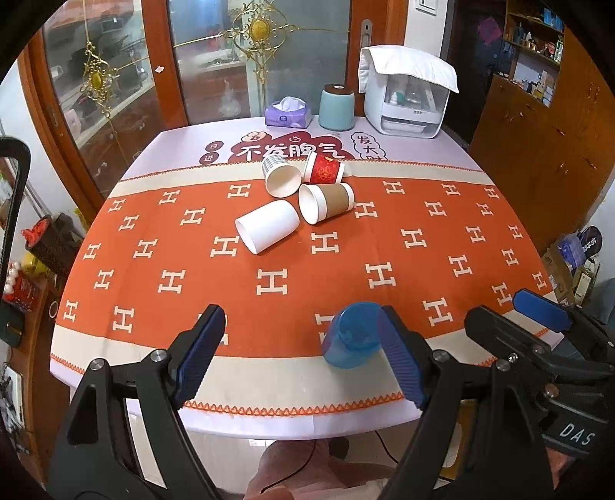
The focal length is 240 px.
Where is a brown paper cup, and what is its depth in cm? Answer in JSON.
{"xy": [321, 202], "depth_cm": 39.1}
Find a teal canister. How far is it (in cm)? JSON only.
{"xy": [336, 115], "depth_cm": 64.3}
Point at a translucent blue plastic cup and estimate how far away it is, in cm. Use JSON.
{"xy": [351, 339], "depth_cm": 21.3}
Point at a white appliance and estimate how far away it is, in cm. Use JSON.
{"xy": [406, 84], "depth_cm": 55.8}
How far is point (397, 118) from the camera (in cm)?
62.5
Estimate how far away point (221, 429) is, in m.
0.223
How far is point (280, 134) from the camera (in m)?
0.668
